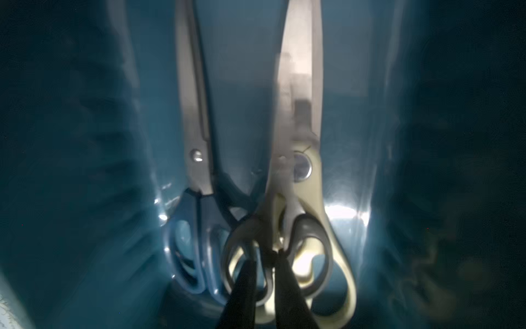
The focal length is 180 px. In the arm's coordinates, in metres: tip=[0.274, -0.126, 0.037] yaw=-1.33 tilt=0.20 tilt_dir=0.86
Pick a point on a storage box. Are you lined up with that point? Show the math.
Storage box: pixel (239, 99)
Where the gripper would land: (262, 268)
Offset right in the picture ~ -0.015 m
Offset up in the picture ~ 0.078 m
Picture right, in the arm's axes = (cos(yaw), sin(yaw)) = (cos(-1.33), sin(-1.33)) = (0.238, -0.971)
Picture up, in the arm's axes = (-sin(yaw), cos(yaw)) = (0.971, 0.238)
Move = offset right * picture right + offset up * picture up = -0.015 * (0.238, -0.971) + 0.078 * (0.971, 0.238) = (0.072, 0.033) m
New position = tip + move = (0.274, -0.126) + (0.072, 0.033) = (0.346, -0.093) m
Distance to move = sqrt(0.072**2 + 0.033**2) = 0.079 m
Lined up (within 0.02 m)? 0.079 >= 0.02, so no
